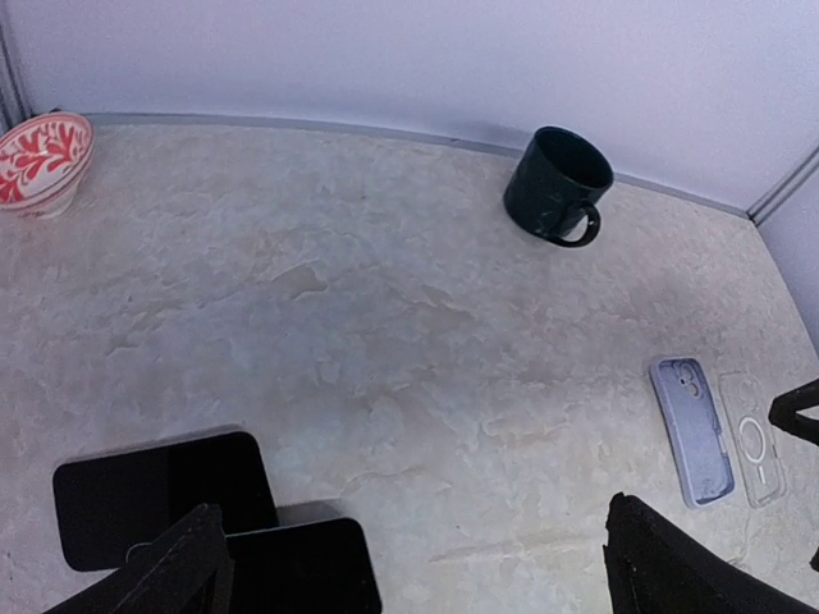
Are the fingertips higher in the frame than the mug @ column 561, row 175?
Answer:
No.
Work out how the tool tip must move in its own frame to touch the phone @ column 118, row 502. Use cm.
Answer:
Go 18.1 cm left, 11.7 cm down and 8.4 cm forward.
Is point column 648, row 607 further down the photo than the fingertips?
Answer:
Yes.
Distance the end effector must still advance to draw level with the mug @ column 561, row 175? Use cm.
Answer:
Close to 32.3 cm.
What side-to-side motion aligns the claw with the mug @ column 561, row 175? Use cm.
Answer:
13.3 cm right, more or less.
